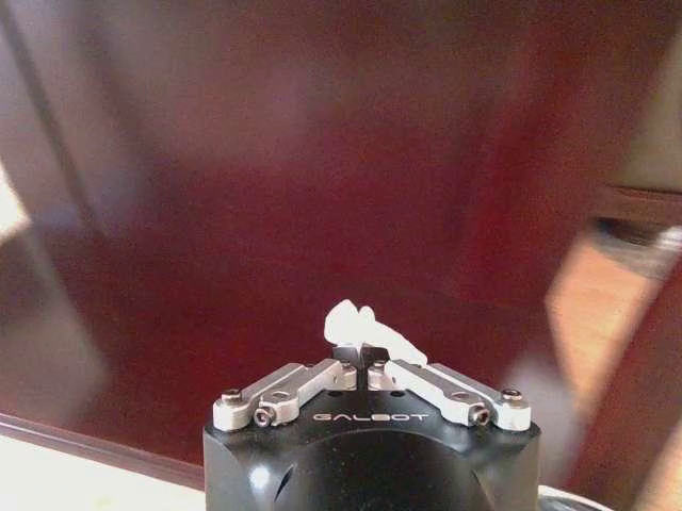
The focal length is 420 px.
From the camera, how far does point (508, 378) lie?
49.5 centimetres
